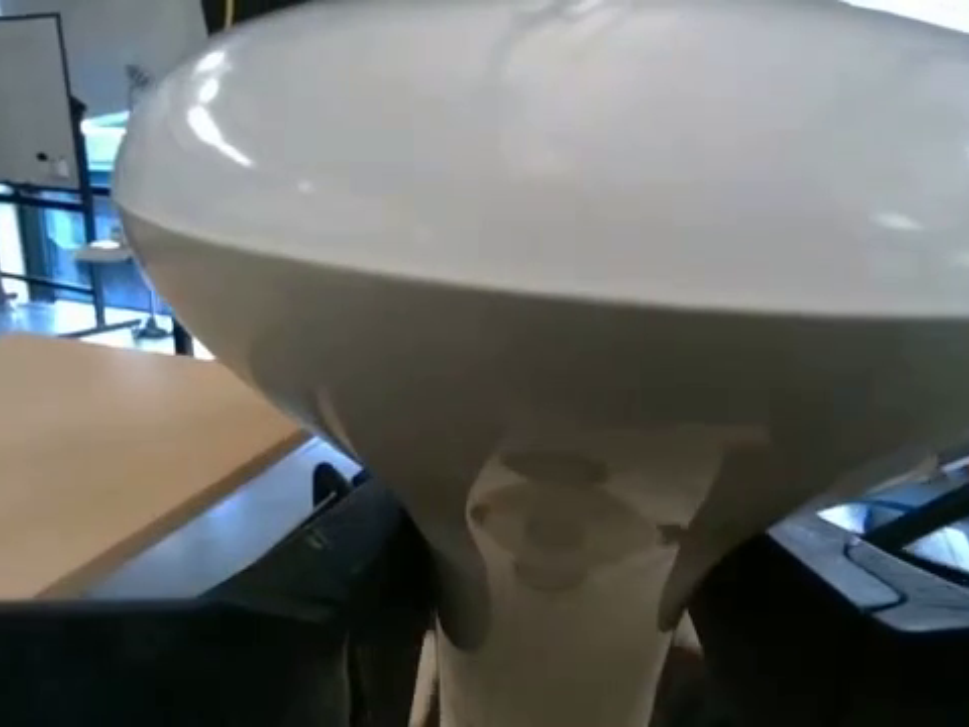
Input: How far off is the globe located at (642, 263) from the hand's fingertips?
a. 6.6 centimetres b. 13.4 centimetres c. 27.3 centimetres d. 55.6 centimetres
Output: a
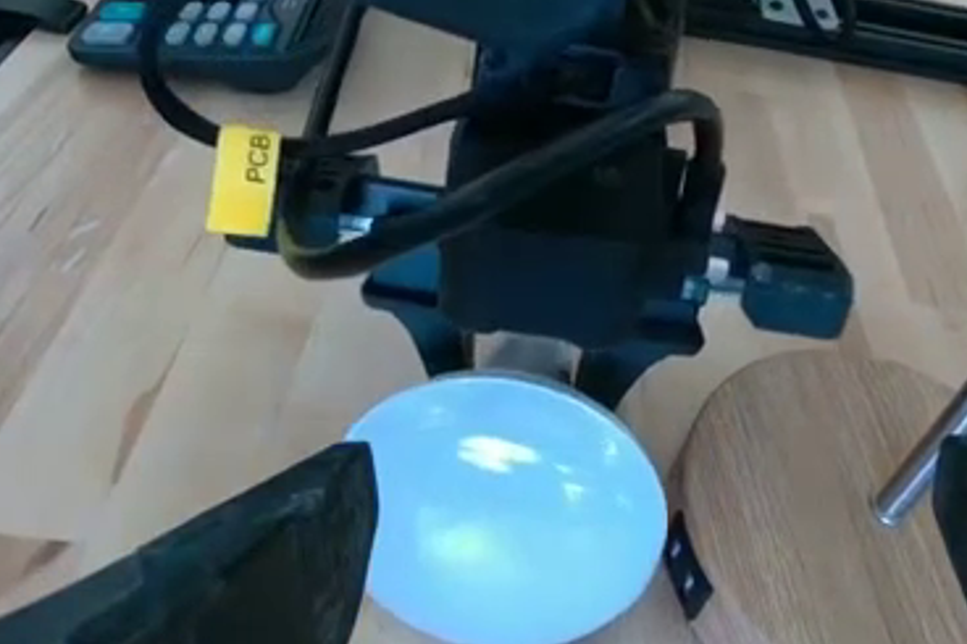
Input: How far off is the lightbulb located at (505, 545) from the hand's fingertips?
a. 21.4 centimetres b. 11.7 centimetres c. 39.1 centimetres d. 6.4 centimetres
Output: b
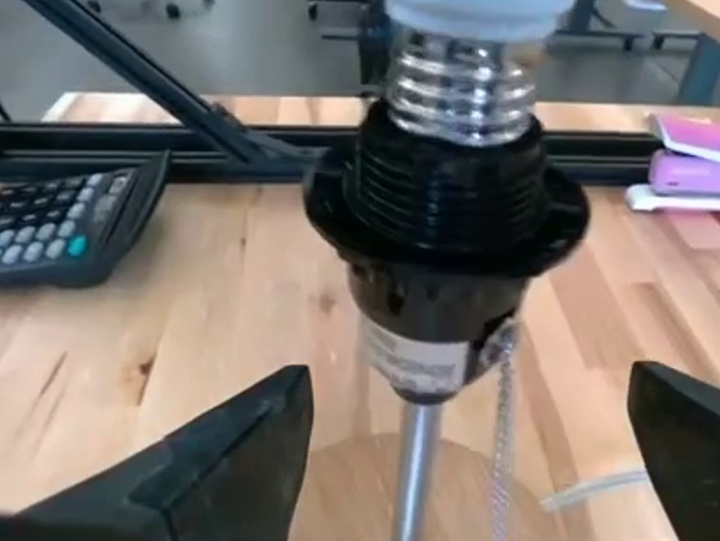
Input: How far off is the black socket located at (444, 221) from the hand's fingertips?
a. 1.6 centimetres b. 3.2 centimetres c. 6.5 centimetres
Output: b
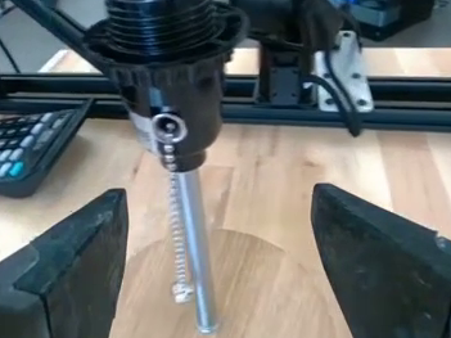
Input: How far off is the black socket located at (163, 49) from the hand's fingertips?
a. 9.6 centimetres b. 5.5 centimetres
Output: b
